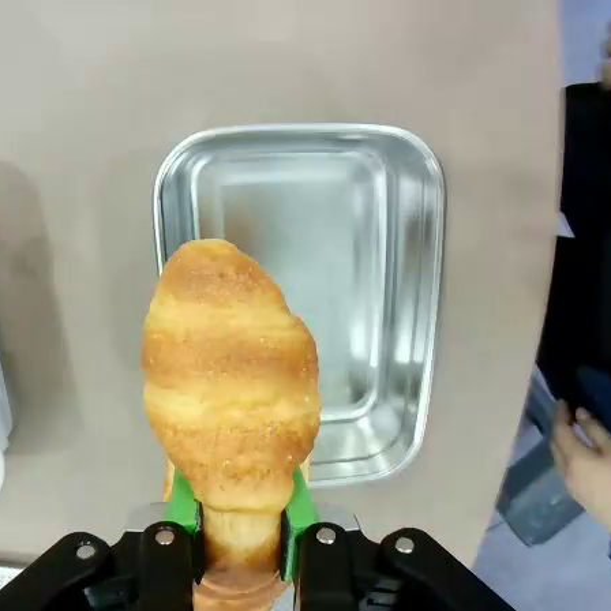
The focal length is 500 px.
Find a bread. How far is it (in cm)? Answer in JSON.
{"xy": [229, 360], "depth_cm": 11.1}
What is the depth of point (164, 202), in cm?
20.3
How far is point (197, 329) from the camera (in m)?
0.11
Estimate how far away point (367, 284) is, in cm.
27.3
